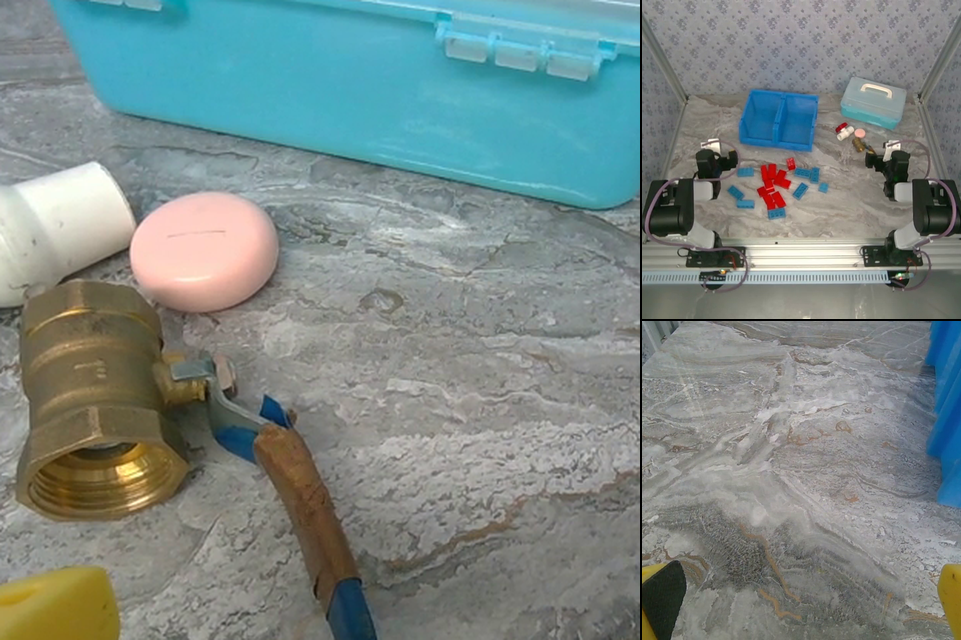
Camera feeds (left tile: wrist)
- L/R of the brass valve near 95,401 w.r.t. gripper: Left.
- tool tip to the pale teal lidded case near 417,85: 17.9 cm.
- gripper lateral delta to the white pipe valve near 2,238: Left: 12.3 cm.
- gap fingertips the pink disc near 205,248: 14.2 cm.
